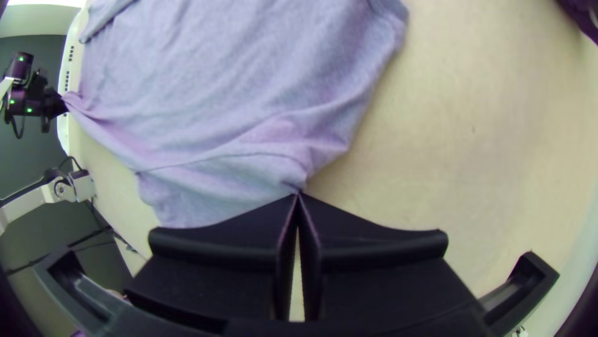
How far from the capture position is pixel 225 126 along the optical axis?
0.159 metres

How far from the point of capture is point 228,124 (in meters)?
0.158

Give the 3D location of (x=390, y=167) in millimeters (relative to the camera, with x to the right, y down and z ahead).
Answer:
(61, 16, 133)

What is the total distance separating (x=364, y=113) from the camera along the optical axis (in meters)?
0.132

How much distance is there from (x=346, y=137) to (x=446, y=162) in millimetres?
74

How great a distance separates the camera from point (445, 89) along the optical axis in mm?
113

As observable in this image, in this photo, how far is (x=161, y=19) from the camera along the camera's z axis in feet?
0.576

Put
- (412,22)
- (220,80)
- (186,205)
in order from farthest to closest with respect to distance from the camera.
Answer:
(186,205) → (220,80) → (412,22)

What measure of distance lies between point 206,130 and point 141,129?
107 millimetres

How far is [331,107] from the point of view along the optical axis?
0.426ft

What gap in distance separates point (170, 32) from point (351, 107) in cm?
19.6

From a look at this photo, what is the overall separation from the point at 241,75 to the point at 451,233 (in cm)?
20.5

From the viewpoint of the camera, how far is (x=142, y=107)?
18.8 cm

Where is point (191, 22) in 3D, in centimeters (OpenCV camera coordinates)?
(-10.4, -11.5, 16.3)

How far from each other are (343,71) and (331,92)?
0.052 ft

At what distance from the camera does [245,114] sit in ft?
0.511

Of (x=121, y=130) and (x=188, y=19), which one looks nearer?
(x=188, y=19)

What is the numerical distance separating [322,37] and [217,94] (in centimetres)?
9.4

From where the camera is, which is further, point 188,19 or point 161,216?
point 161,216

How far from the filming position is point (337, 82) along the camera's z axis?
0.131m

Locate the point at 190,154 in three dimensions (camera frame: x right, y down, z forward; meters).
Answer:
(-0.096, 0.010, 0.172)

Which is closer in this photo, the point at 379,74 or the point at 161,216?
the point at 379,74

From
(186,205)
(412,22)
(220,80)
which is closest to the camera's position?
(412,22)
